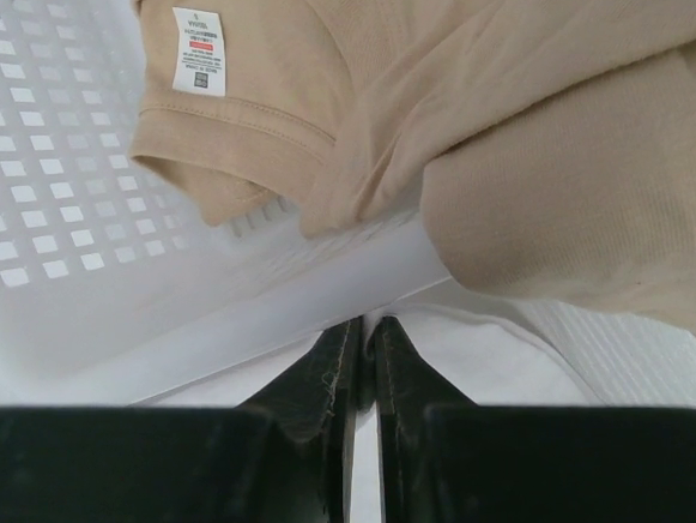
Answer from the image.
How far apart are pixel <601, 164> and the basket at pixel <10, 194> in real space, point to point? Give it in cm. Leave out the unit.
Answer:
20
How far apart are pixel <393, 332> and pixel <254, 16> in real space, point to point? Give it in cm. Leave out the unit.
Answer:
14
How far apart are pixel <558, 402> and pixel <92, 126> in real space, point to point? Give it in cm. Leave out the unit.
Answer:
23
